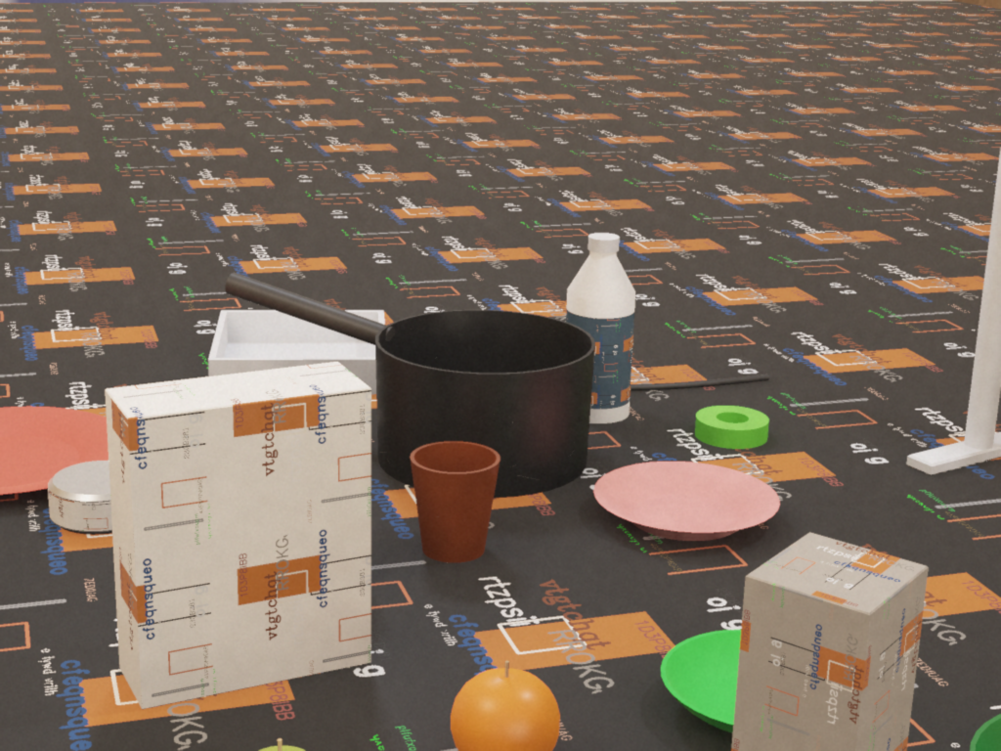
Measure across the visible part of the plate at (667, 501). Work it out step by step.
True size ≈ 15.3 cm
Edge pixels: (598, 501), (778, 501)
Size in the image = 778 - 598 = 180 px
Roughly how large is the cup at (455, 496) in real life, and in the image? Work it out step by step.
True size ≈ 10.0 cm
Edge pixels: (455, 441), (455, 562)
Size in the image = 562 - 441 = 121 px
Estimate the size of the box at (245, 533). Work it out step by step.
True size ≈ 21.0 cm
Edge pixels: (237, 374), (253, 685)
Size in the image = √((253 - 237)² + (685 - 374)²) = 311 px
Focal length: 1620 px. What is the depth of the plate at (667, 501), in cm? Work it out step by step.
Depth = focal length × true size / size in the image = 1620 × 15.3 / 180 = 137.7 cm
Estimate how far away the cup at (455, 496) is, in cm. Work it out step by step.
Depth = focal length × true size / size in the image = 1620 × 10.0 / 121 = 133.9 cm
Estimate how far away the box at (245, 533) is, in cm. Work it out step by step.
Depth = focal length × true size / size in the image = 1620 × 21.0 / 311 = 109.4 cm
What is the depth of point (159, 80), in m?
3.74
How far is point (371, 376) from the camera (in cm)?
166.4
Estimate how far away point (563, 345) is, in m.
1.54
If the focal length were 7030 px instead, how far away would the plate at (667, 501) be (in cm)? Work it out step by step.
Depth = focal length × true size / size in the image = 7030 × 15.3 / 180 = 597.5 cm
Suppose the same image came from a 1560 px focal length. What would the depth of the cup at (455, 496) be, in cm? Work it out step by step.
Depth = focal length × true size / size in the image = 1560 × 10.0 / 121 = 128.9 cm
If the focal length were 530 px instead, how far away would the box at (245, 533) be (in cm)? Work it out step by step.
Depth = focal length × true size / size in the image = 530 × 21.0 / 311 = 35.8 cm
